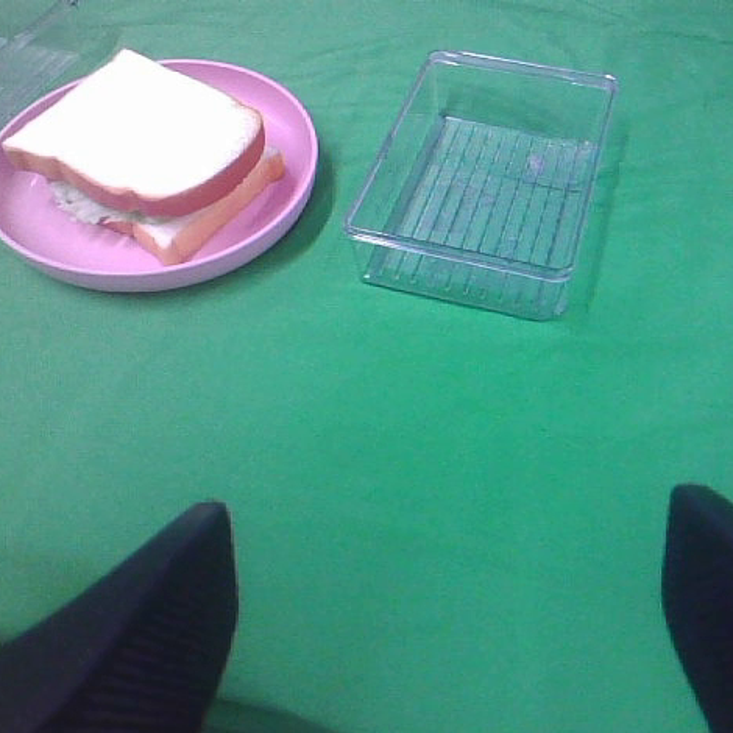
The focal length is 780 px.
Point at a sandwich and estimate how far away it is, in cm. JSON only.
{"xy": [148, 155], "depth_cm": 46.3}
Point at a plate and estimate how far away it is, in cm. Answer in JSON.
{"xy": [86, 256], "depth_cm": 47.1}
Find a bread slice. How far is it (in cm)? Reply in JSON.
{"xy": [177, 237], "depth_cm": 46.6}
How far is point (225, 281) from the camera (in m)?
0.47
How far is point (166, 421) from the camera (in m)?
0.41
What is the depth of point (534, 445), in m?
0.41
